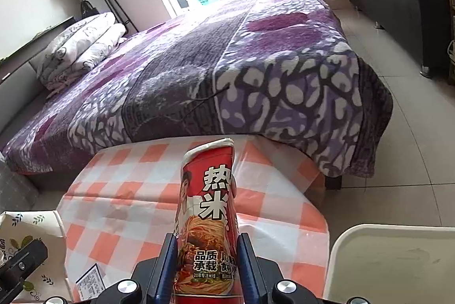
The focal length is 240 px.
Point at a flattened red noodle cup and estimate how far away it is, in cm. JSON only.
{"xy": [207, 224], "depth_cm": 11.1}
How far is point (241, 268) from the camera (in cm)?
9.8
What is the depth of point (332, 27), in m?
0.445
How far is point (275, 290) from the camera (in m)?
0.076
